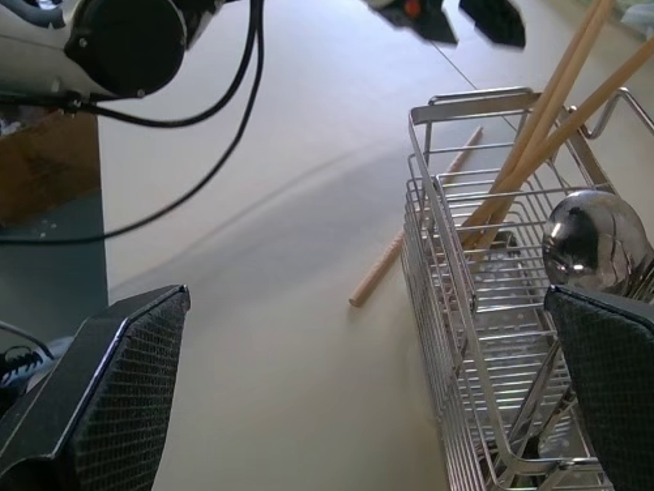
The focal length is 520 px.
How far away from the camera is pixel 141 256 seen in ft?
1.393

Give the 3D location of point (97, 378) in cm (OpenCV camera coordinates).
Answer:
(-3.0, 1.7, 6.4)

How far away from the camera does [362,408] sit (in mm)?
327

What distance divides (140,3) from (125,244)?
22.0 centimetres

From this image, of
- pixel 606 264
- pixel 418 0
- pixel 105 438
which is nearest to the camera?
pixel 105 438

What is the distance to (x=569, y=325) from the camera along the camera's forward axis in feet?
0.327

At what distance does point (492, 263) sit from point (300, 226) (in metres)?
0.156

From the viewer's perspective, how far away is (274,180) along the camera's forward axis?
1.571 ft

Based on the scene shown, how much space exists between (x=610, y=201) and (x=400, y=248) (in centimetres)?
21.2

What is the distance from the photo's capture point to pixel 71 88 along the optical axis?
0.289m

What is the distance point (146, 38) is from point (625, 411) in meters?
0.286

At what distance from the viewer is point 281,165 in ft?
1.616

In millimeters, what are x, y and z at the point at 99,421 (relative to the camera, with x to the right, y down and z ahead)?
(-28, 22, 61)

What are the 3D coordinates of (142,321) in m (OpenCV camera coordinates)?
(-0.029, 0.012, 0.078)

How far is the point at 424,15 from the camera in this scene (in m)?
0.371

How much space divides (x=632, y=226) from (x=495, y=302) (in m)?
0.171

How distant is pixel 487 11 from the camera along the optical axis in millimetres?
389

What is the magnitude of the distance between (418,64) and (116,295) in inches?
16.16

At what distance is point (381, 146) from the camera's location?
0.501 meters

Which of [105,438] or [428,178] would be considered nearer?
[105,438]

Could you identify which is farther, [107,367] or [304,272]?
[304,272]

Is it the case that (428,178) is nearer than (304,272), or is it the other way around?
(428,178)

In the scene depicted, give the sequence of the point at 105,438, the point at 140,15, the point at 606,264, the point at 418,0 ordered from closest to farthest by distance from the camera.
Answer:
the point at 105,438 < the point at 606,264 < the point at 140,15 < the point at 418,0
